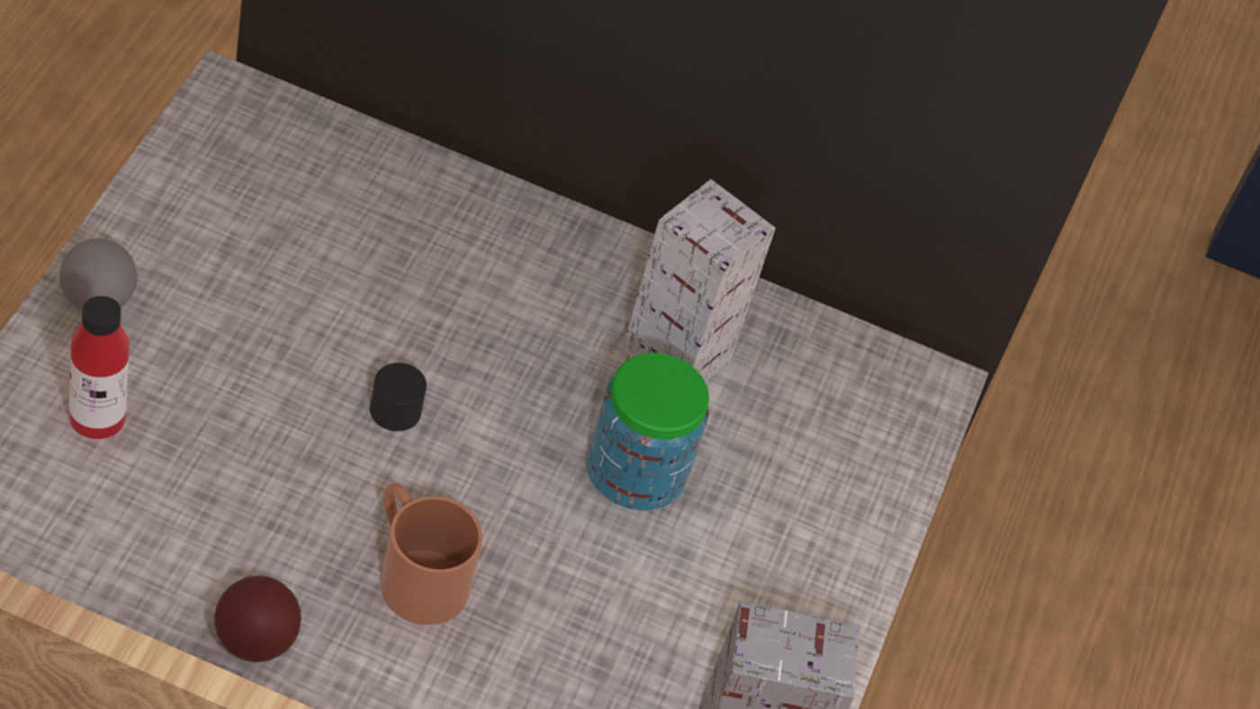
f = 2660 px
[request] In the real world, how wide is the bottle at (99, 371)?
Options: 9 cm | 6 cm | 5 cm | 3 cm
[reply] 5 cm
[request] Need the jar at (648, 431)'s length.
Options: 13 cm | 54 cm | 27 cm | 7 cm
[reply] 13 cm
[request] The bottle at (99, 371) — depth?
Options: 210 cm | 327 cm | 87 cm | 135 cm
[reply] 210 cm
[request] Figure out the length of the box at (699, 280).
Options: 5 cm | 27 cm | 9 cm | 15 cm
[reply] 15 cm
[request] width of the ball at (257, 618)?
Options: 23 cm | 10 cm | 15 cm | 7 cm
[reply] 7 cm
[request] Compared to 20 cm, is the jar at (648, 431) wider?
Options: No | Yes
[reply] No
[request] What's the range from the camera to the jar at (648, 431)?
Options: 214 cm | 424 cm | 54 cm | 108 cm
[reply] 214 cm
